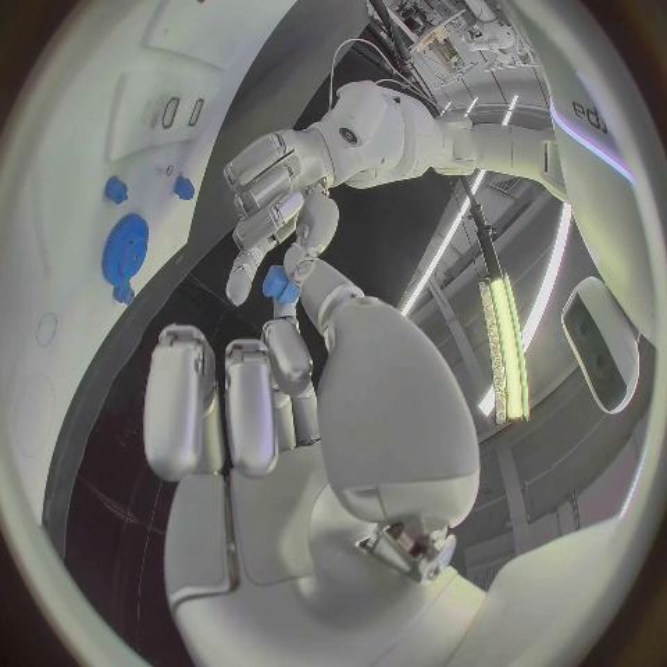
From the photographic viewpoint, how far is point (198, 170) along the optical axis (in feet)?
0.606

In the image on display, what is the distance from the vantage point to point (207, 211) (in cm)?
29.6

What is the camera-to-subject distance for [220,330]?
2.534ft

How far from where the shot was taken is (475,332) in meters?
2.167

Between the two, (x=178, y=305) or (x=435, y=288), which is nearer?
(x=178, y=305)

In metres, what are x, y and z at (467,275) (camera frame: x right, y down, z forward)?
(2.136, -0.695, 2.326)

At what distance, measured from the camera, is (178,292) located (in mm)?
658

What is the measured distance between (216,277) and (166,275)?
603 mm

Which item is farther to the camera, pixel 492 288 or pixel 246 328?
pixel 246 328

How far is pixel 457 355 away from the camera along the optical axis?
228.9 cm

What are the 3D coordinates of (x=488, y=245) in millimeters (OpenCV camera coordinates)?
(554, -241, 474)

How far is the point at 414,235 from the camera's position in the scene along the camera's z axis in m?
1.167

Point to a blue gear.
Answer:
(125,249)

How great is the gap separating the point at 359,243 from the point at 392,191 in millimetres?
369

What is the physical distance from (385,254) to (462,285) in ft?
6.832

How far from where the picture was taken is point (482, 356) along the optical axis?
6.847 ft

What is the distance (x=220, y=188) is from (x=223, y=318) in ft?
1.972
